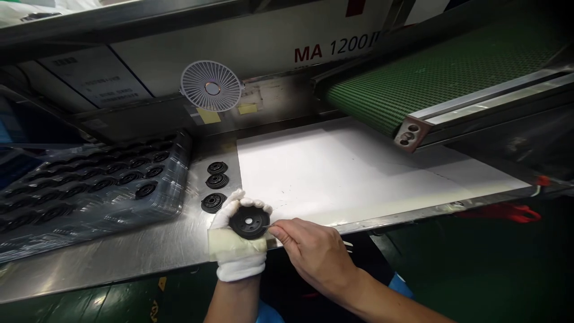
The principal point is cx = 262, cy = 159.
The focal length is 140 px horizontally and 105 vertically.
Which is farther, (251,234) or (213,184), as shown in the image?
(213,184)

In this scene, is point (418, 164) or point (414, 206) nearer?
point (414, 206)

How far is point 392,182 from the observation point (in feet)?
1.063

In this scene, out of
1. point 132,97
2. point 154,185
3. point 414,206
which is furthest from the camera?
point 132,97

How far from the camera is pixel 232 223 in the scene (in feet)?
0.759

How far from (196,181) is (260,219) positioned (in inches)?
13.54

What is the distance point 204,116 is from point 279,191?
0.476 m

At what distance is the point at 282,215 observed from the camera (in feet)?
0.985

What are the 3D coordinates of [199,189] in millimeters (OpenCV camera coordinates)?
(-218, 135, 484)

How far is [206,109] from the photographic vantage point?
40.5 centimetres

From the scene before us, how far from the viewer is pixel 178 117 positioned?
0.571 meters

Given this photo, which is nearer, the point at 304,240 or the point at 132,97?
the point at 304,240

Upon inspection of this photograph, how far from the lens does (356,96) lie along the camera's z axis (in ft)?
0.977

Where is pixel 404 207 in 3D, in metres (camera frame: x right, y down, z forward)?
(0.283, 0.127, 0.281)

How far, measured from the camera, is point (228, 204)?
22.3cm

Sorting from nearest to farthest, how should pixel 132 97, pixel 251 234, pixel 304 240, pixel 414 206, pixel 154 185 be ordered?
pixel 304 240 → pixel 251 234 → pixel 414 206 → pixel 154 185 → pixel 132 97

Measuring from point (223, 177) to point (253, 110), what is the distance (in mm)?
380

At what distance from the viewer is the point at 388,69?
1.011 feet

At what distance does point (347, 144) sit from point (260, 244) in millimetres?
432

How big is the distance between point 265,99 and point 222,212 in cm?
53.4

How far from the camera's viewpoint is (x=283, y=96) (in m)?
0.565

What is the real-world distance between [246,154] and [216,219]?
0.321m

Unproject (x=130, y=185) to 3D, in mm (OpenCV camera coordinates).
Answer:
(-343, 89, 366)
